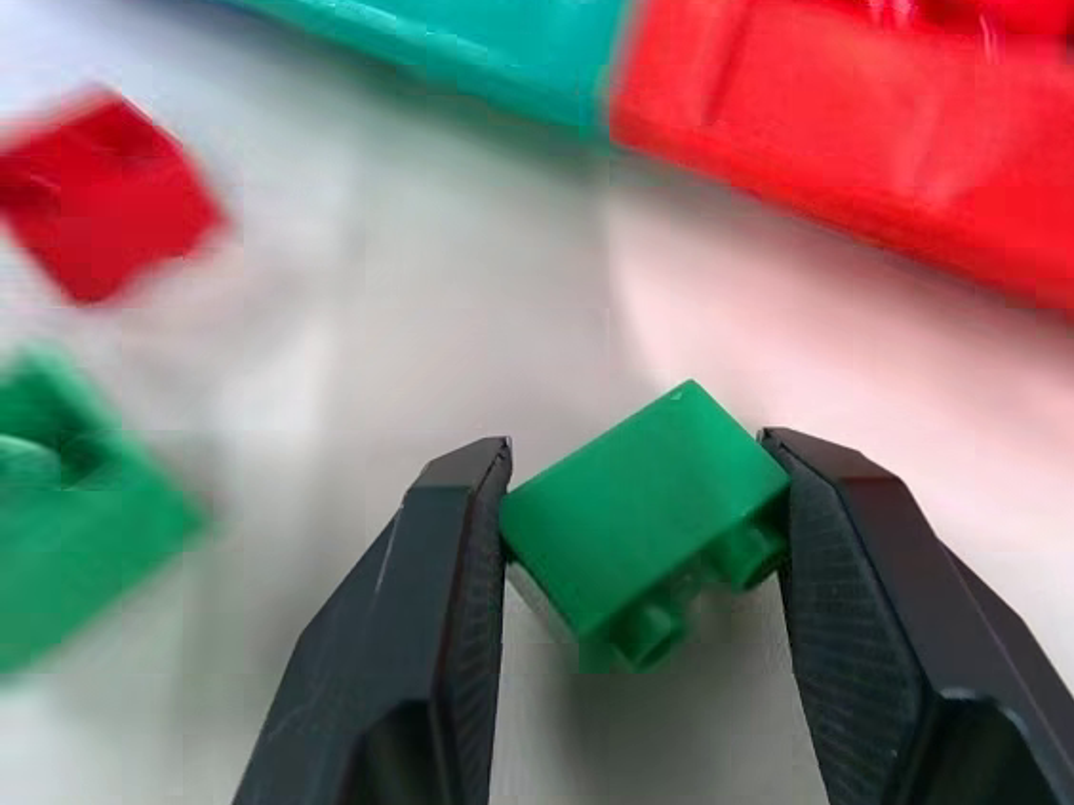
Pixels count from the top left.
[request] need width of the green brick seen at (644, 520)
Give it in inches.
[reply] 0.8 inches
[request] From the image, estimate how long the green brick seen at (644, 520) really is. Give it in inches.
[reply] 1.2 inches
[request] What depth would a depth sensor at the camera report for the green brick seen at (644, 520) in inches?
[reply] 3.3 inches
